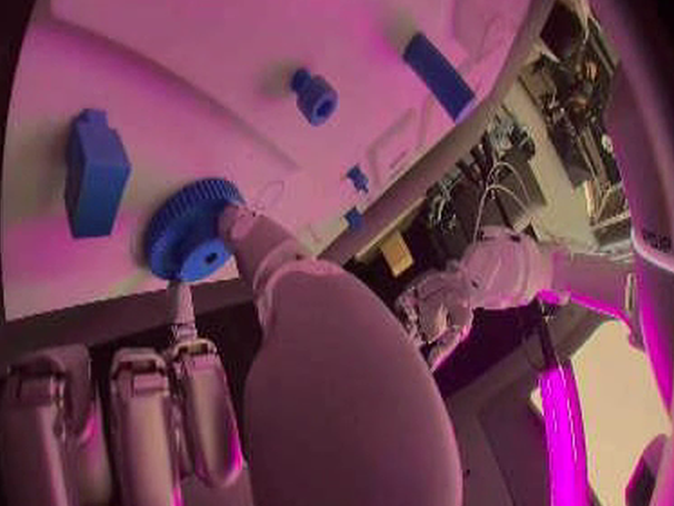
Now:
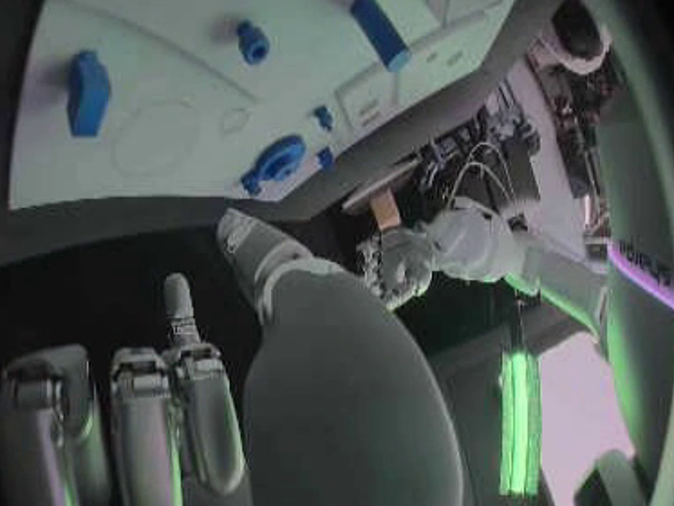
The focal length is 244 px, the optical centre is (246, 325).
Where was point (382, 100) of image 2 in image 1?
[410, 147]
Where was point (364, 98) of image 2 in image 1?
[395, 149]
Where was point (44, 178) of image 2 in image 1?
[46, 282]
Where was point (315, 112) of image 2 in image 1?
[349, 173]
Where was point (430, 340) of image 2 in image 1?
[462, 373]
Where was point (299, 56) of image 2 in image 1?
[344, 111]
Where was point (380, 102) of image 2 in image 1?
[409, 150]
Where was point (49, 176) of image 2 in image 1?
[53, 279]
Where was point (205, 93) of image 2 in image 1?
[242, 164]
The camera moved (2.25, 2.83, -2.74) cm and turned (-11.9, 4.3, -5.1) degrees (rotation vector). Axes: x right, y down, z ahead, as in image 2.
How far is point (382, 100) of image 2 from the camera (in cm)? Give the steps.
In image 1: (410, 147)
Lens distortion: too large to triangulate
Depth by eye ≈ 20.6 cm
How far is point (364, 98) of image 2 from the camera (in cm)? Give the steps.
In image 1: (395, 149)
Lens distortion: too large to triangulate
Depth by eye ≈ 18.9 cm
